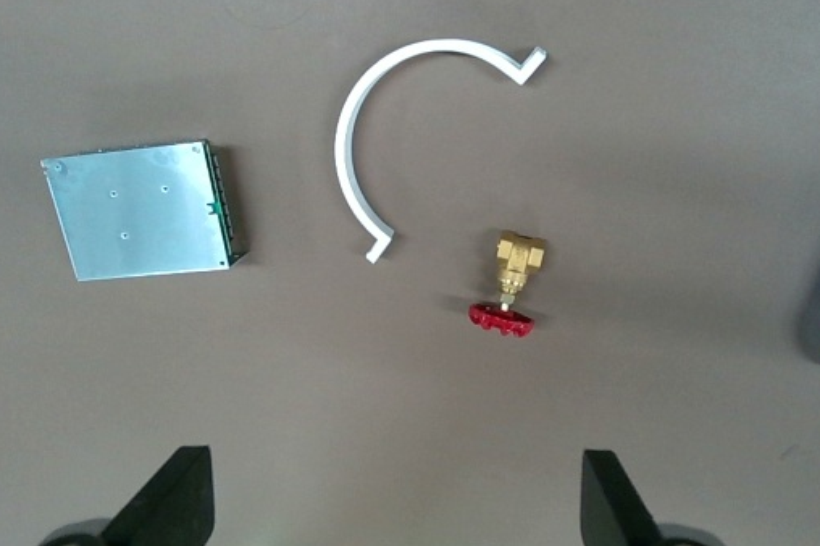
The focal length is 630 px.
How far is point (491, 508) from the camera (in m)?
0.570
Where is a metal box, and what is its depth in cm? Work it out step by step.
Location: (142, 210)
Edges: (60, 221), (227, 203)
Size in pixels = √((227 - 60)² + (221 - 203)²) = 168 px
True size ≈ 13.1 cm
Depth = focal length · true size / size in pixels = 630 · 13.1 / 168 = 49.1 cm
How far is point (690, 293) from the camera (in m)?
0.493
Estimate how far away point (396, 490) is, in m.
0.573
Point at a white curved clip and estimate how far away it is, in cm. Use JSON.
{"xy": [515, 70], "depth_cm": 42.9}
